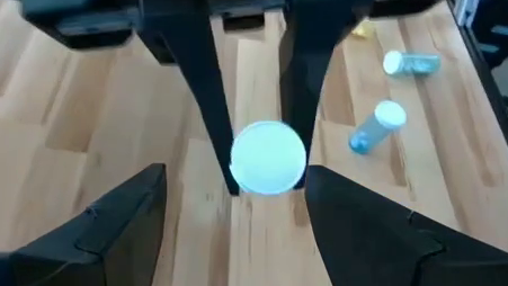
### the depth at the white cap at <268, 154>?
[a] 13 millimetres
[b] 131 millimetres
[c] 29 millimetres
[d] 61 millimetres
b

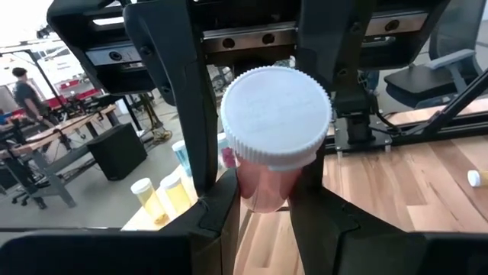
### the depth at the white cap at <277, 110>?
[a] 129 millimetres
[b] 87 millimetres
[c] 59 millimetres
c

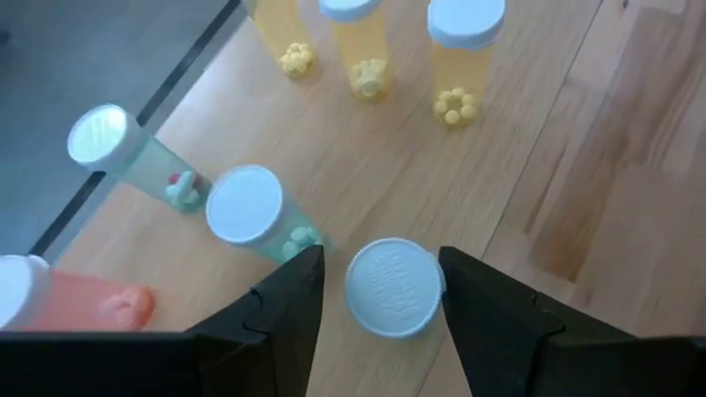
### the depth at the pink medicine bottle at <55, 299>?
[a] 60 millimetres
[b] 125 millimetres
b

